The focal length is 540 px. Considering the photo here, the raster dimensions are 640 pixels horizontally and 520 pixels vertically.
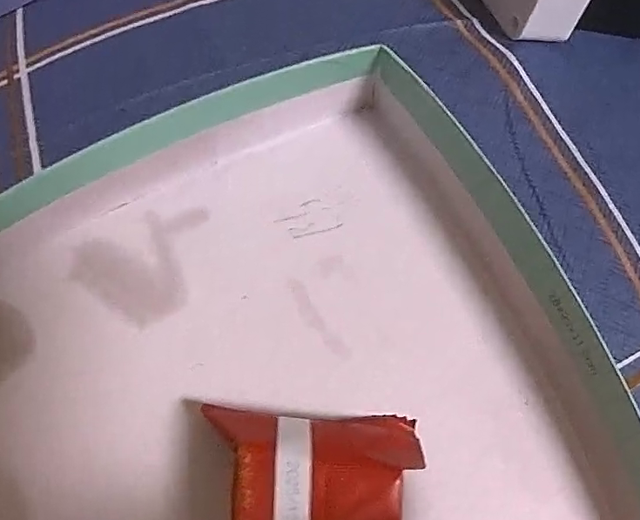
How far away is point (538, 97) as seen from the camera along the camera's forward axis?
21.1 centimetres

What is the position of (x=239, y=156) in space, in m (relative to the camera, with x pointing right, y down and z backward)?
(-0.028, -0.037, -0.186)

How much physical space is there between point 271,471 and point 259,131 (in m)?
0.117

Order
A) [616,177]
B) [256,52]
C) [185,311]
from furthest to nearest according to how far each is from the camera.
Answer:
[256,52] → [616,177] → [185,311]

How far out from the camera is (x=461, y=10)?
0.773ft

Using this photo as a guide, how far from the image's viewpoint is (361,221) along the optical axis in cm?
17.7

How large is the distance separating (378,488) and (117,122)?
0.545ft

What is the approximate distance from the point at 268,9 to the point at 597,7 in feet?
0.523

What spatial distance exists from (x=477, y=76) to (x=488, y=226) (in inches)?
3.42

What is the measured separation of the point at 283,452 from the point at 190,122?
10.8cm

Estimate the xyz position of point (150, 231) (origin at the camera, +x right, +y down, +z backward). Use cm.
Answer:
(-5.6, -1.1, -17.3)

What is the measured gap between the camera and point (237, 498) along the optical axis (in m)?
0.115

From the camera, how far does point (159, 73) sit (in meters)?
0.210

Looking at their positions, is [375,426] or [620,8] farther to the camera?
[620,8]

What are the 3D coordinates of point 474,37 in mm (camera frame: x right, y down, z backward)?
(71, -106, -226)

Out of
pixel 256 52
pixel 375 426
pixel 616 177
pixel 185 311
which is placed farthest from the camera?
pixel 256 52

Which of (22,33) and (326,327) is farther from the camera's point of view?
(22,33)

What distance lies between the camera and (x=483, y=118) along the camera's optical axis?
0.203 m

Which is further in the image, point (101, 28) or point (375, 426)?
point (101, 28)

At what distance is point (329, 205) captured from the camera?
0.587 feet

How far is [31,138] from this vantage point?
0.644 ft

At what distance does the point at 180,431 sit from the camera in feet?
0.475

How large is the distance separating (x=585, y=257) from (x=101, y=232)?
0.170 m
